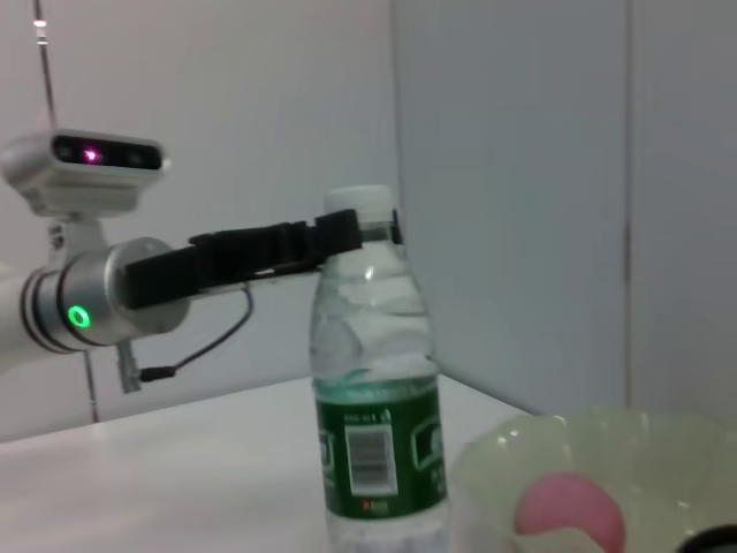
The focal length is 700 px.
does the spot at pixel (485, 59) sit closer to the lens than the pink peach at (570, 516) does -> No
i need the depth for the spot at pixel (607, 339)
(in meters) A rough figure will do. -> 0.61
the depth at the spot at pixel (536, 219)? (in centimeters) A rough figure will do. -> 67
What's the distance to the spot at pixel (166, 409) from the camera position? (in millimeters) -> 818
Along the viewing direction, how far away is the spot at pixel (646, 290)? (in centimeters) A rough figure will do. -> 56
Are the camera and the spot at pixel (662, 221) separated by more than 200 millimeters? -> Yes
